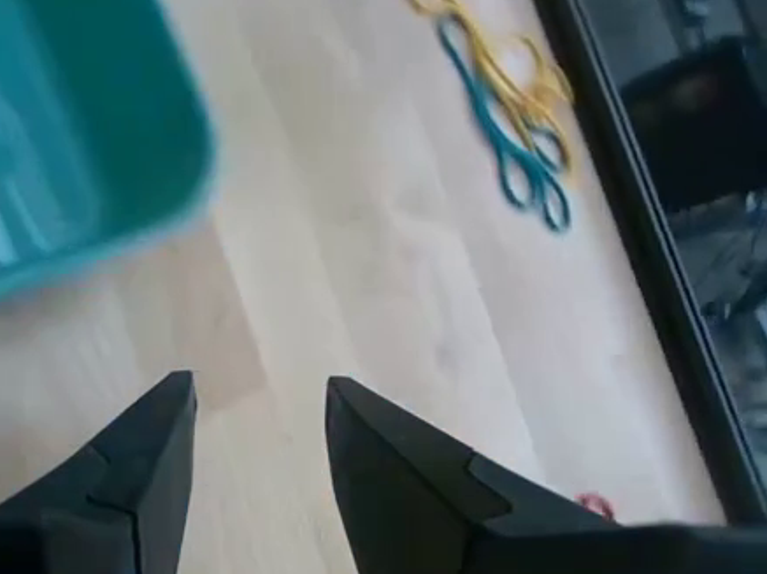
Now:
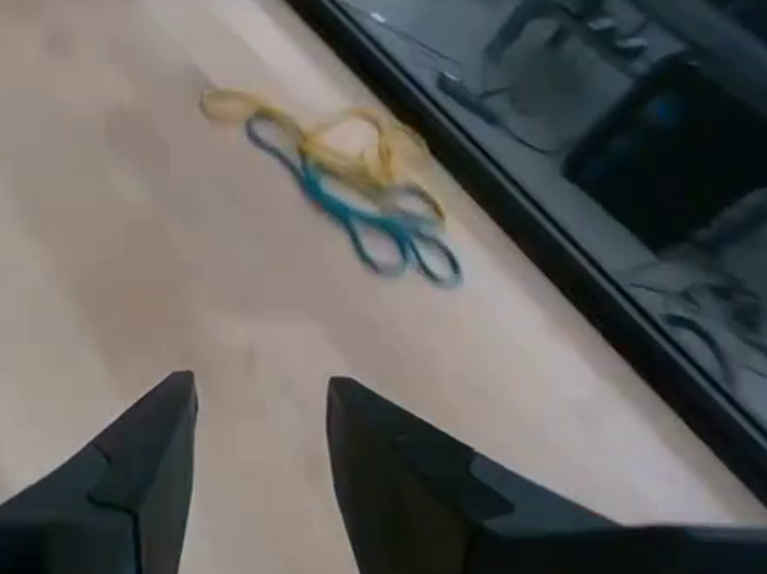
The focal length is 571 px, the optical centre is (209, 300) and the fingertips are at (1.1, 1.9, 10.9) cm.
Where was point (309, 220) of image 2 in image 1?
[472, 141]
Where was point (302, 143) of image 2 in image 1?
[480, 58]
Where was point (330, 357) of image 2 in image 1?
[467, 275]
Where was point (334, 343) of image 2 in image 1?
[471, 262]
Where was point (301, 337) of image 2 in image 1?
[448, 247]
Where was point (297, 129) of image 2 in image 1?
[478, 42]
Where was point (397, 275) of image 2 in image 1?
[524, 211]
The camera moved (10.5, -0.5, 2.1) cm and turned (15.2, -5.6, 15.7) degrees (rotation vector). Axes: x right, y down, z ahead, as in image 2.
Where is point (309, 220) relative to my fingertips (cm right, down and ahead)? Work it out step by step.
Match in image 1: (472, 141)
Lens distortion: small
Without the rotation = (472, 141) rotated by (-15.2, 5.6, -15.7) degrees = (493, 220)
Disparity in x = 493 − 309 = 184 px
Pixels from centre = 493 − 209 = 284 px
Depth = (focal length × move right − pixels from centre × move ahead) ÷ disparity = (571 × 10.5 − 284 × 2.1) ÷ 184 = (5995.5 − 596.4) ÷ 184 = 5399.1 ÷ 184 = 29.3 cm
Right of the camera = (x − centre x) × depth ÷ focal length = (309 − 209) × 29.3 ÷ 571 = 5.1 cm
Down from the camera = (y − centre y) × depth ÷ focal length = (220 − 300) × 29.3 ÷ 571 = -4.1 cm
Offset = (right, down, depth) − fingertips = (5.1, -4.1, 29.3) − (1.1, 1.9, 10.9) = (4.0, -6.0, 18.4) cm
Would closing now pinch that exact spot? no
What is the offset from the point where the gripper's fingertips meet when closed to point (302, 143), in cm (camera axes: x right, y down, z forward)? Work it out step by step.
Match in image 1: (480, 58)
Lens distortion: small
Without the rotation = (480, 58) rotated by (-15.2, 5.6, -15.7) degrees = (470, 147)
Disparity in x = 470 − 302 = 168 px
Pixels from centre = 470 − 209 = 261 px
Depth = (focal length × move right − pixels from centre × move ahead) ÷ disparity = (571 × 10.5 − 261 × 2.1) ÷ 168 = (5995.5 − 548.1) ÷ 168 = 5447.4 ÷ 168 = 32.4 cm
Right of the camera = (x − centre x) × depth ÷ focal length = (302 − 209) × 32.4 ÷ 571 = 5.3 cm
Down from the camera = (y − centre y) × depth ÷ focal length = (143 − 300) × 32.4 ÷ 571 = -8.9 cm
Offset = (right, down, depth) − fingertips = (5.3, -8.9, 32.4) − (1.1, 1.9, 10.9) = (4.2, -10.8, 21.5) cm
Would closing now pinch that exact spot? no
